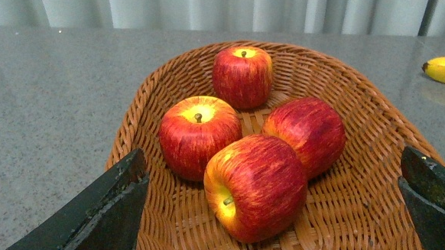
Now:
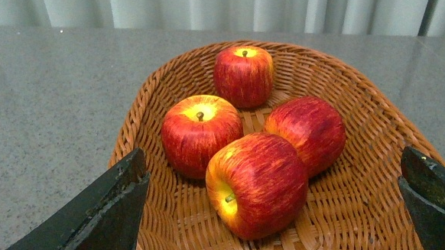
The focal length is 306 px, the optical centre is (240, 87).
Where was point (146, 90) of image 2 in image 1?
[144, 91]
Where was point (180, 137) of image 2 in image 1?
[178, 139]
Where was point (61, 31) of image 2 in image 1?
[60, 32]
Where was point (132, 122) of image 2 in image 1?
[130, 124]
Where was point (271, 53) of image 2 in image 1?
[270, 54]
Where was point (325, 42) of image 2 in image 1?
[325, 42]
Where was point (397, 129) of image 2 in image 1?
[397, 130]
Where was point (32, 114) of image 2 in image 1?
[30, 115]
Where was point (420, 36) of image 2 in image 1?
[420, 36]
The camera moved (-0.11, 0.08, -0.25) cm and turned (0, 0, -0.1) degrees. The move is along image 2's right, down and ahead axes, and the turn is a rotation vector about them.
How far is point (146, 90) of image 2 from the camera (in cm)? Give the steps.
Same point in image 1: (144, 91)
Lens distortion: small
Without the rotation = (144, 91) rotated by (0, 0, 0.1) degrees = (144, 91)
Shift in x = 144 - 146 = -2 px, too small to triangulate
Estimated depth ≈ 30.5 cm
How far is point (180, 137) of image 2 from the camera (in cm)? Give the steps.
Same point in image 1: (178, 139)
Lens distortion: small
Without the rotation = (178, 139) rotated by (0, 0, 0.1) degrees = (178, 139)
Shift in x = 178 - 180 = -2 px, too small to triangulate
Estimated depth ≈ 23.9 cm
